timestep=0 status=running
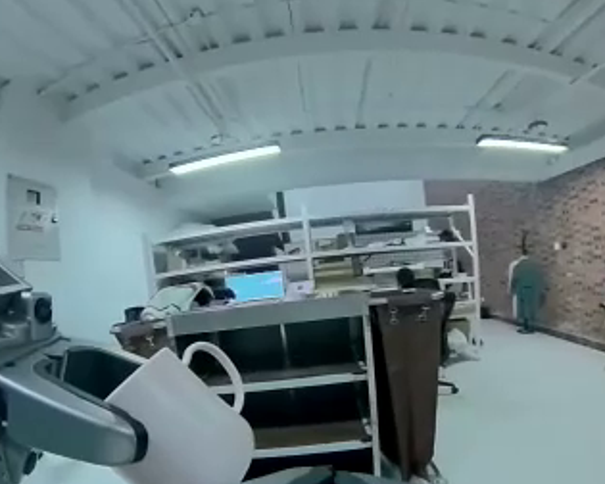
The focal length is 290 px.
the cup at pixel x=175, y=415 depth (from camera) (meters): 0.14
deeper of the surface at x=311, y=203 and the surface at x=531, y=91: surface at x=311, y=203
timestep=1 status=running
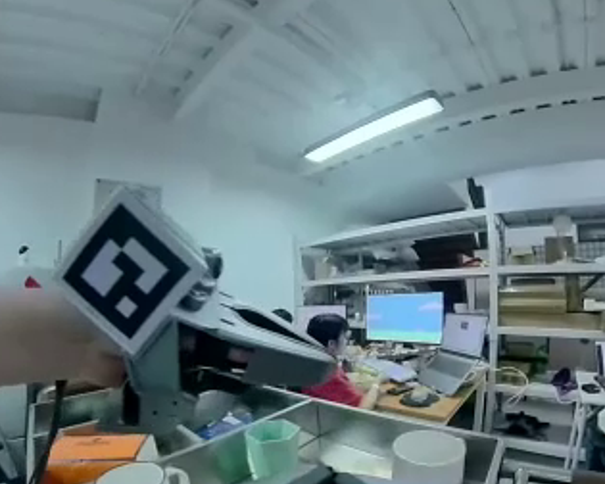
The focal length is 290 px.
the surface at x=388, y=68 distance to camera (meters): 2.05
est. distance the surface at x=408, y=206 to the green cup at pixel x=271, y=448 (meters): 3.85
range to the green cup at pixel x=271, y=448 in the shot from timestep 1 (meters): 0.29
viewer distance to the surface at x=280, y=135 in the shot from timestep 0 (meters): 3.58
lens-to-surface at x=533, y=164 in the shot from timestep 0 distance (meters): 3.79
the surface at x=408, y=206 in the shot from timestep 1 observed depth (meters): 3.79
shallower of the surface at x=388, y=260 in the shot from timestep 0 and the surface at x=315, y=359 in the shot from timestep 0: surface at x=315, y=359 in the shot from timestep 0
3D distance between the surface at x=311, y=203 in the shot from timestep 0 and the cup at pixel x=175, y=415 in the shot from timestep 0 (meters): 5.36
